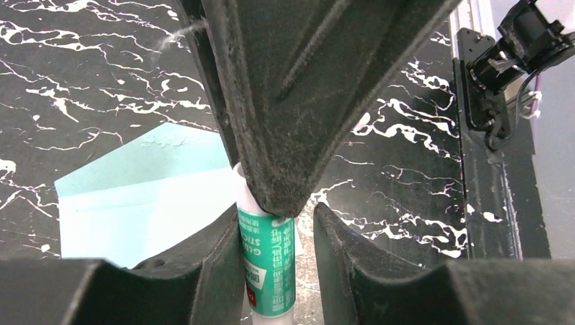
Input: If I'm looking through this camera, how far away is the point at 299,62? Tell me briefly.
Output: Around 0.072 m.
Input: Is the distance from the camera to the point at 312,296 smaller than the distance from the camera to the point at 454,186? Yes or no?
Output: Yes.
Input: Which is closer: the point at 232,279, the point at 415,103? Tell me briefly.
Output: Should be the point at 232,279.
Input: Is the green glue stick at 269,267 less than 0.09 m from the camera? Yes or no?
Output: No.
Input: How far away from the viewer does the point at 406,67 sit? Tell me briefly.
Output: Roughly 0.474 m.
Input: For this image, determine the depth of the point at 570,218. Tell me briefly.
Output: About 0.438 m from the camera.
